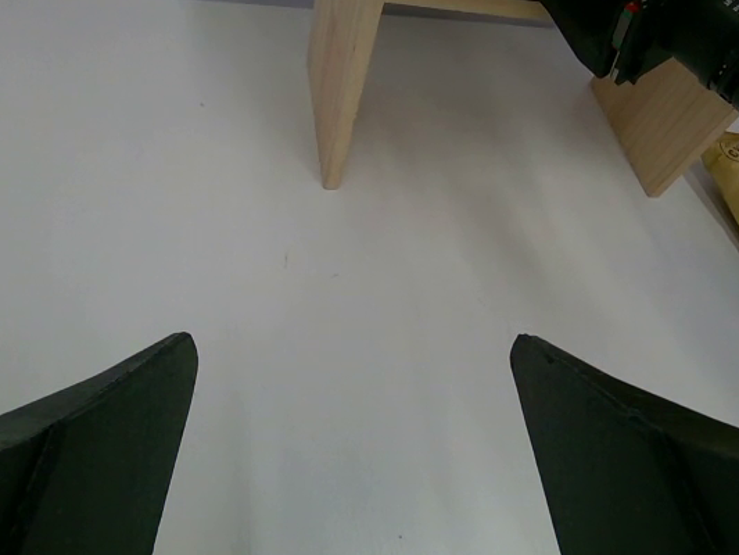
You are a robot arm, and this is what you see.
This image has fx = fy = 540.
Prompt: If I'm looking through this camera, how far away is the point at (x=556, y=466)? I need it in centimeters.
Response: Close to 12.0 cm.

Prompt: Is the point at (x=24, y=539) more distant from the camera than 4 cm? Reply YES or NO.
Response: YES

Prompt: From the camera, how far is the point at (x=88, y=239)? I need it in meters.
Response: Its depth is about 0.454 m.

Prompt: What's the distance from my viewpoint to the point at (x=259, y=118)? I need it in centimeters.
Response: I'd estimate 57.0 cm.

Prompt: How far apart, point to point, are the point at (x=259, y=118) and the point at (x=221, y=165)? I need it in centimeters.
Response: Close to 7.9 cm.

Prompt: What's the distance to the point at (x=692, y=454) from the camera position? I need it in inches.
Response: That's 2.8 in.

